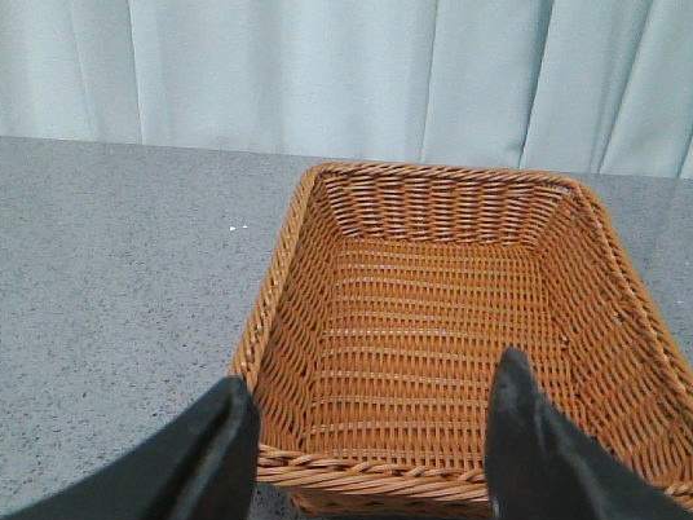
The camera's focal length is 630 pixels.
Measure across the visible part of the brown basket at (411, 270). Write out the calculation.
True size ≈ 24.4 cm
Edges: (241, 336), (677, 347)
Size in the image = √((677 - 241)² + (347 - 336)²) = 436 px
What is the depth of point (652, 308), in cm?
39.0
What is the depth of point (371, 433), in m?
0.366
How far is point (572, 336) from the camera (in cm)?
43.6
